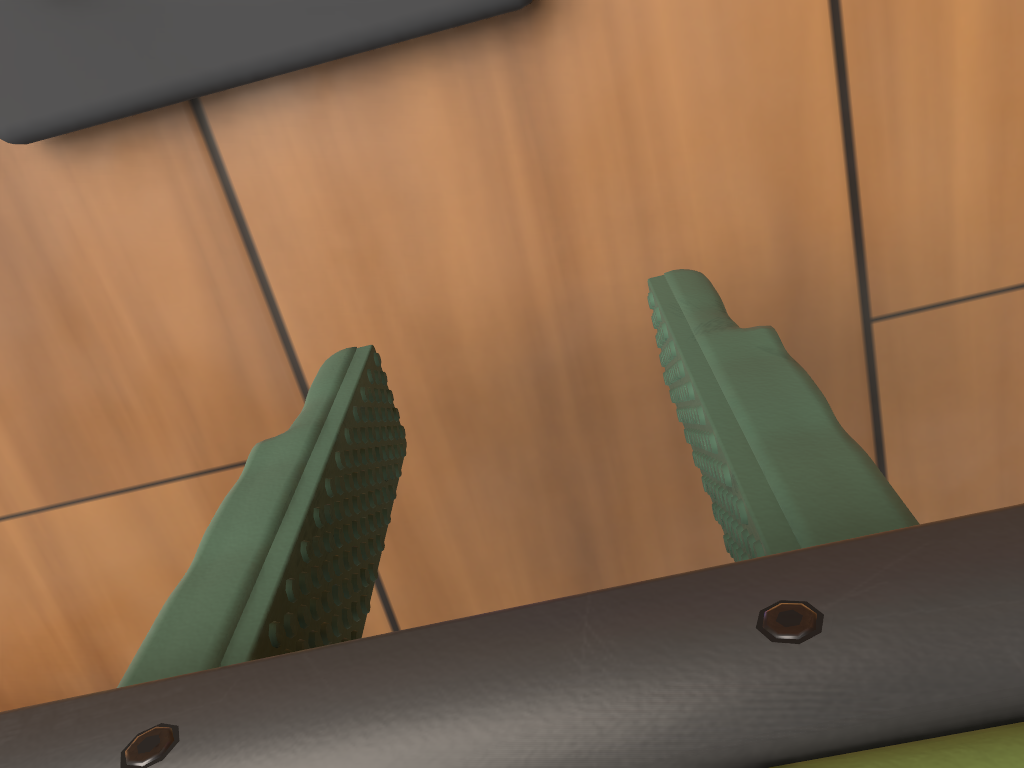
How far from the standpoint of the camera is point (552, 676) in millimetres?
68

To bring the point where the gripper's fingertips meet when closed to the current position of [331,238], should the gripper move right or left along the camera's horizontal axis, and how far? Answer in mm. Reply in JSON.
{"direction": "left", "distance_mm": 45}

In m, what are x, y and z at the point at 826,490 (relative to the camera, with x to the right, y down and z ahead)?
(0.034, 0.011, 0.098)

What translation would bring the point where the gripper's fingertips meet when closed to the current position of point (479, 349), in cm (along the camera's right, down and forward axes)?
(-1.0, -0.5, 4.1)

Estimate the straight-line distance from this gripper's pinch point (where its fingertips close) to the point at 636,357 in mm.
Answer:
51

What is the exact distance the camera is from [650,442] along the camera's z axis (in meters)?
0.237

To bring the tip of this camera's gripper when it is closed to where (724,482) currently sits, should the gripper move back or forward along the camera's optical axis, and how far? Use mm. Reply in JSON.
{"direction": "back", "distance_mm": 74}

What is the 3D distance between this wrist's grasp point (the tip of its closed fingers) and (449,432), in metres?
0.056

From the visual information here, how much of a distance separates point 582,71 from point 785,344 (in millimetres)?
83

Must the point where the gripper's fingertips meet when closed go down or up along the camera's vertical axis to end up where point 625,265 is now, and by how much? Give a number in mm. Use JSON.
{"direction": "up", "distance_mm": 24}

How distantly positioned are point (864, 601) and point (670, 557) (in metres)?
0.189

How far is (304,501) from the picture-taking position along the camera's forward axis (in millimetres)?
128

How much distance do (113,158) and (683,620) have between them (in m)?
0.186

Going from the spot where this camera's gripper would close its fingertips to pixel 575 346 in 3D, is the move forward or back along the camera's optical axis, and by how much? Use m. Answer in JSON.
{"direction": "forward", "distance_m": 0.041}

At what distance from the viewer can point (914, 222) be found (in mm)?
213

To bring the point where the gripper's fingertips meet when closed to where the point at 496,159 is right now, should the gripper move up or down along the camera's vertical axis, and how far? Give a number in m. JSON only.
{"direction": "up", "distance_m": 0.047}

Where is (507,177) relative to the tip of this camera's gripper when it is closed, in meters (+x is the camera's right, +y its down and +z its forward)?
(-0.003, -0.043, 0.024)

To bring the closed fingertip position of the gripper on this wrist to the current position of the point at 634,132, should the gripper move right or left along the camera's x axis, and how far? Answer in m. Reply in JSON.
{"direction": "right", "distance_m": 0.025}

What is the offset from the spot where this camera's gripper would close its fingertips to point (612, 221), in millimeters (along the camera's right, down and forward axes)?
(21, -34, 28)

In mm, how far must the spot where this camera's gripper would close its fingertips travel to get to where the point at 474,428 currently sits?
54
